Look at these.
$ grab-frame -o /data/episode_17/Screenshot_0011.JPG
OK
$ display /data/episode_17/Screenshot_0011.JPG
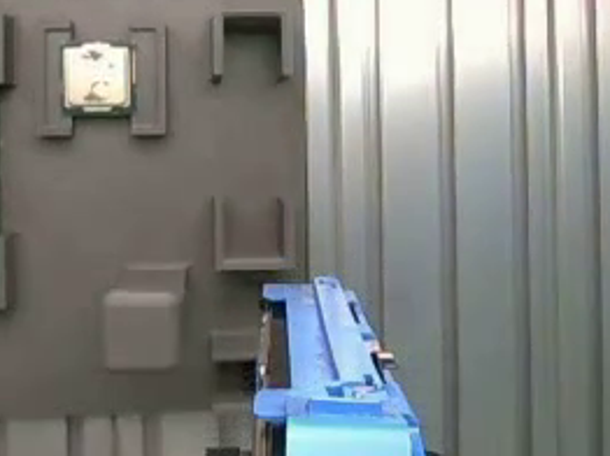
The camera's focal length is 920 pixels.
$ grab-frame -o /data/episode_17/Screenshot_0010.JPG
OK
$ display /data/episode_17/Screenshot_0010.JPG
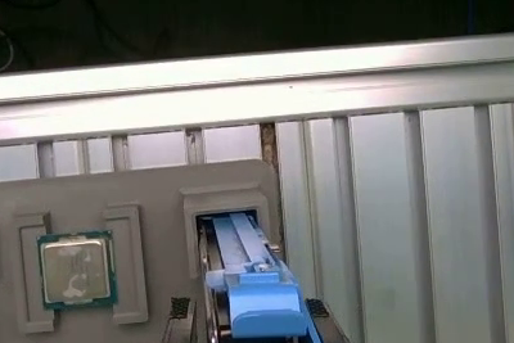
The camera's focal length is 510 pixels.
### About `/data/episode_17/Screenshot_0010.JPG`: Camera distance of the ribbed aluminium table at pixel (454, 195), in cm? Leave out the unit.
27.9

